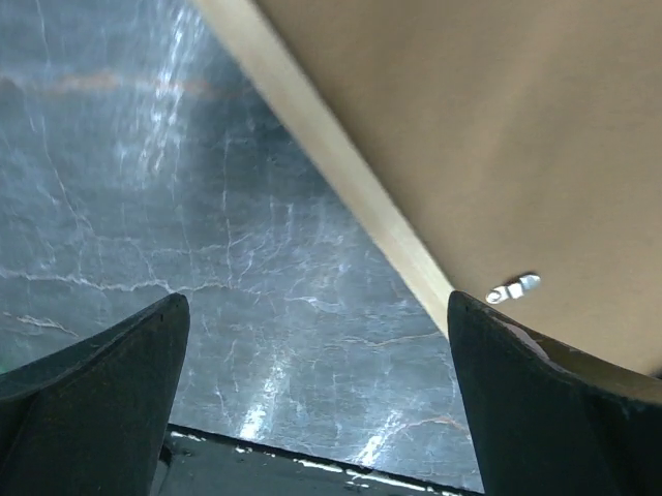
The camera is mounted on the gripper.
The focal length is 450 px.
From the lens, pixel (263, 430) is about 0.238 m away.
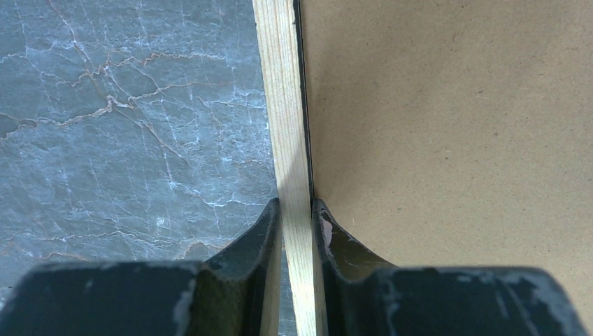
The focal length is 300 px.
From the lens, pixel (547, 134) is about 0.131 m away.
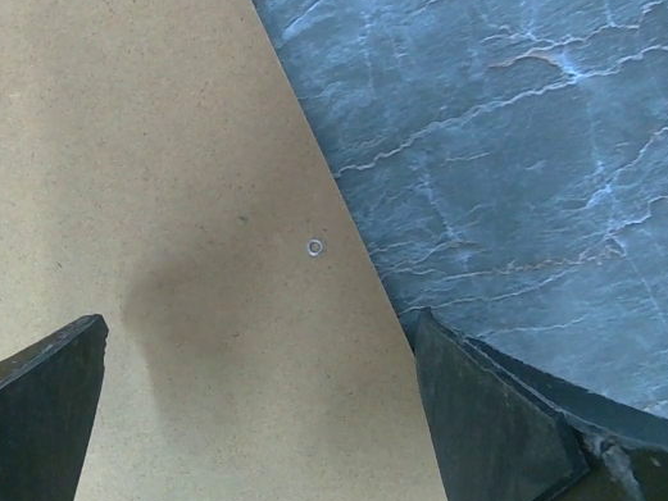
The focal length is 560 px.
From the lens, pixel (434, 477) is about 0.161 m away.
